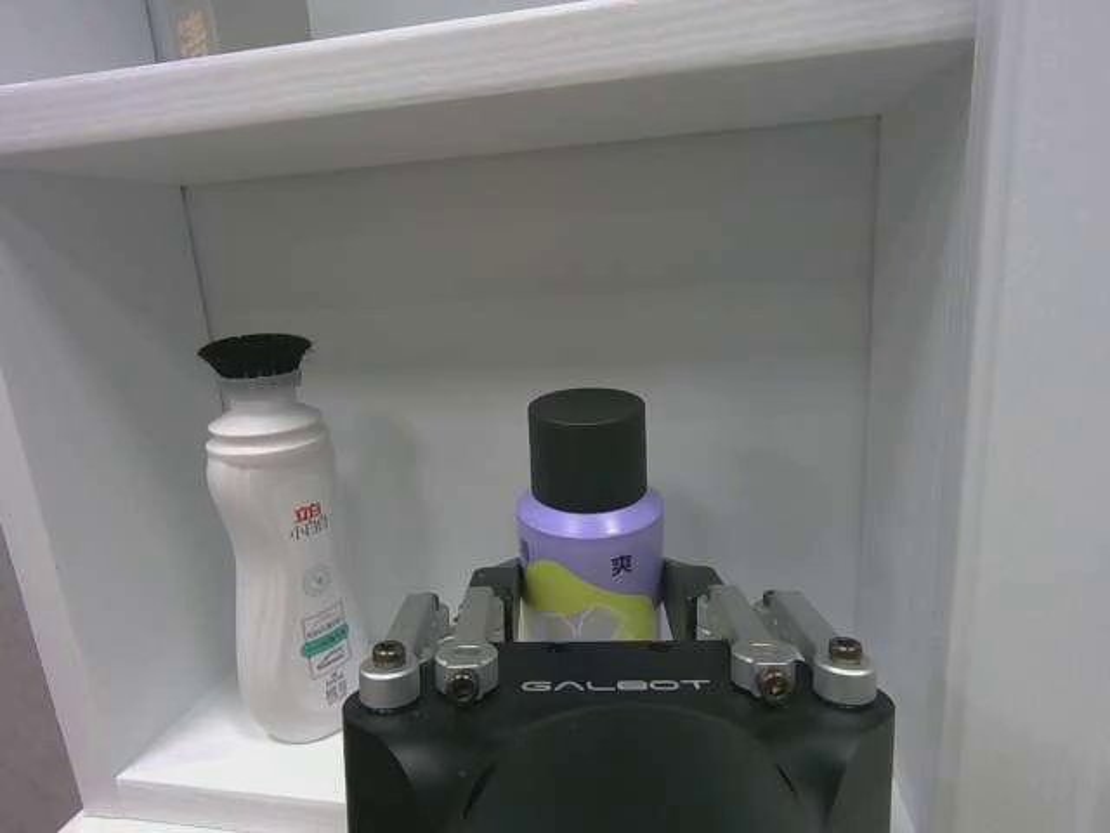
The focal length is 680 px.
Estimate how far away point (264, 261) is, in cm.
27.2
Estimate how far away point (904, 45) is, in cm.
13.9
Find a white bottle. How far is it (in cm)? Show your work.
Position in the image: (278, 582)
Edge pixels: (249, 336), (314, 740)
Span in pixels = sqrt((314 - 249)^2 + (740 - 336)^2) = 409 px
Physical span ≈ 14.8 cm
Depth = focal length * physical span / span in pixels = 680 * 14.8 / 409 = 24.6 cm
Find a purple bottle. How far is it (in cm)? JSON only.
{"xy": [590, 521], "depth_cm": 18.2}
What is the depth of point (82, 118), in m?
0.182
